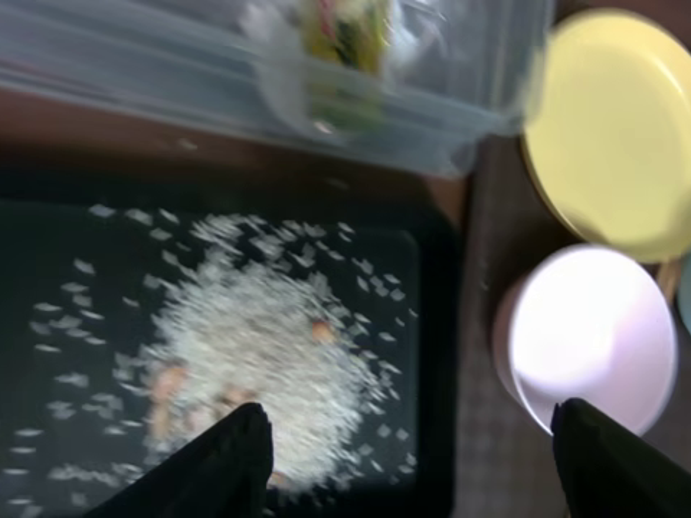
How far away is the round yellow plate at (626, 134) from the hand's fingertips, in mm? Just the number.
341

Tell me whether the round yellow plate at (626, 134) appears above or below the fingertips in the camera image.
above

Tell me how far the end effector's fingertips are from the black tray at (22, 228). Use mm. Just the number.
245

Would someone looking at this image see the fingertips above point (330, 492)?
yes

